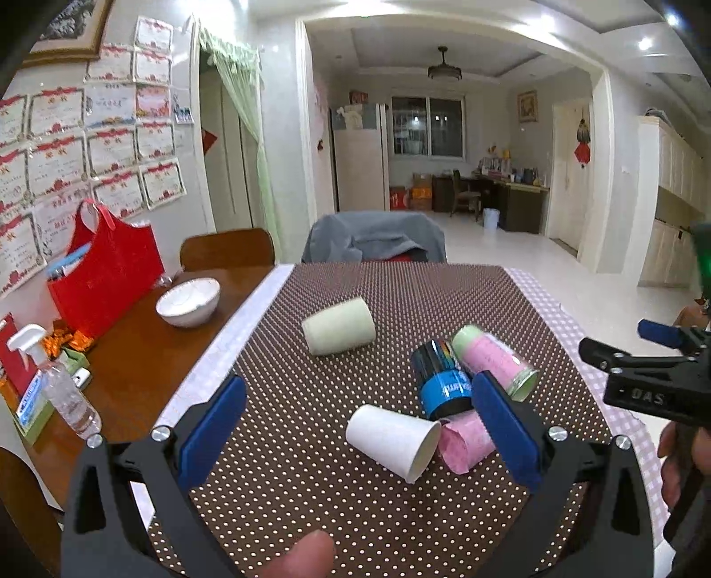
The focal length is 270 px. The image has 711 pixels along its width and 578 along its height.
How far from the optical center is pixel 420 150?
4.296 m

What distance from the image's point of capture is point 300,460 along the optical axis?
0.909 ft

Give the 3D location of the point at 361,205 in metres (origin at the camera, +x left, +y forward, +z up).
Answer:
(-0.056, 3.737, 1.303)

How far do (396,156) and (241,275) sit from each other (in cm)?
451.4

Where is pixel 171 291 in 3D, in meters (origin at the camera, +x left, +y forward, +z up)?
(0.467, 0.573, 0.014)

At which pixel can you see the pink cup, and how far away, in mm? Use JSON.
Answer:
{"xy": [467, 445], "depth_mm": 228}

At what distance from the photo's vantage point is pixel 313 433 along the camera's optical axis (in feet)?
1.026

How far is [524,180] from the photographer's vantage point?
3212 millimetres

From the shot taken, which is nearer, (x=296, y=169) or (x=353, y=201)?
(x=296, y=169)

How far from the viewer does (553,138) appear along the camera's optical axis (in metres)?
2.574

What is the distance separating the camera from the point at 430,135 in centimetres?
413.2

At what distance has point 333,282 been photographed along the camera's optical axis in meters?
0.672

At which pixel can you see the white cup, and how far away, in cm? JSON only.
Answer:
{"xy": [391, 440], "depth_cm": 24.0}

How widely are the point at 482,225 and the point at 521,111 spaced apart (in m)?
2.299

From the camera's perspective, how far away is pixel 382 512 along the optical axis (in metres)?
0.216

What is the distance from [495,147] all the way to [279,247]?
428.7cm

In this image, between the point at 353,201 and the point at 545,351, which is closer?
the point at 545,351

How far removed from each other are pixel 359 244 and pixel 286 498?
0.845 meters
